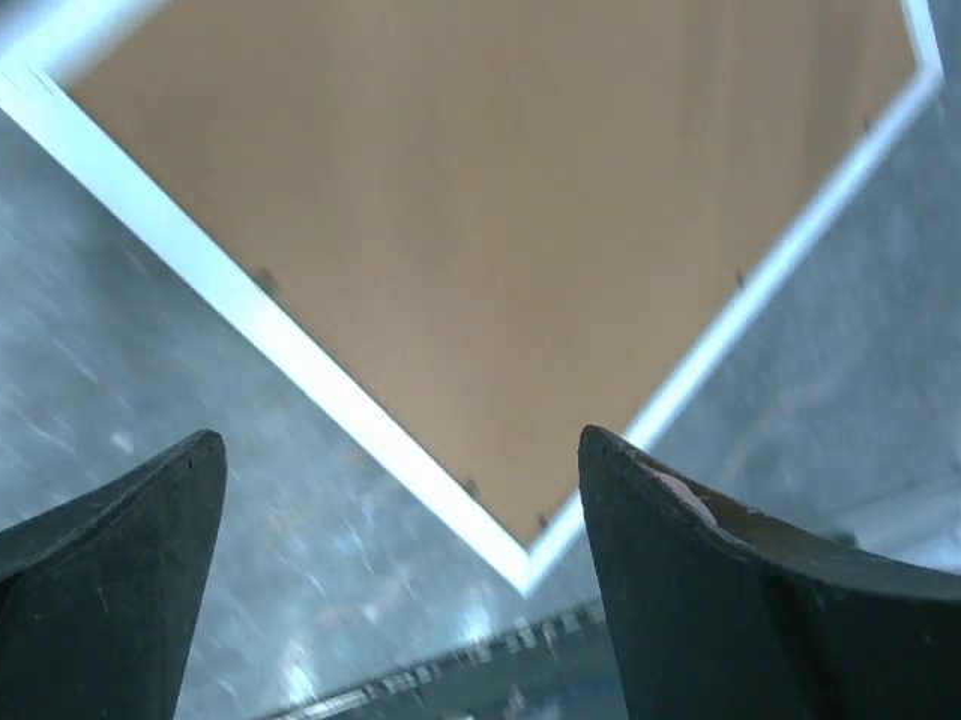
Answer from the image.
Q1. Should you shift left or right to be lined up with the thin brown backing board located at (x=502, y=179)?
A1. right

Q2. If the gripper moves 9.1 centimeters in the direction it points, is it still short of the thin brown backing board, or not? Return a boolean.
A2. True

